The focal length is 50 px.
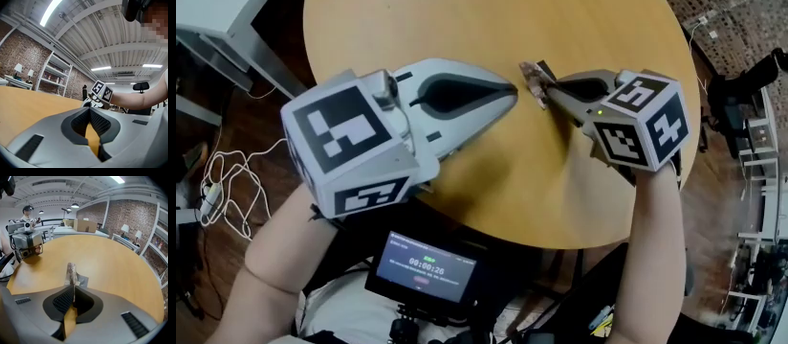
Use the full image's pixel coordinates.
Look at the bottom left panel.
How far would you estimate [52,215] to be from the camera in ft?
5.36

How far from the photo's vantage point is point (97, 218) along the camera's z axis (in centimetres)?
167.4

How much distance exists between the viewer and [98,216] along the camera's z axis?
1.63 meters

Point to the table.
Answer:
(118,258)

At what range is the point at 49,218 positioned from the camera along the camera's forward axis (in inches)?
67.51

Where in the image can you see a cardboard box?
[85,225]

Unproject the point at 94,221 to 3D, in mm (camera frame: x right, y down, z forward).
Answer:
(513, -1588, 1786)

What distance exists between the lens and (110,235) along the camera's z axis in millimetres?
1959

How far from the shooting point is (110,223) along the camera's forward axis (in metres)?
1.72

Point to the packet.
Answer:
[70,271]

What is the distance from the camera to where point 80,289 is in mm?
90
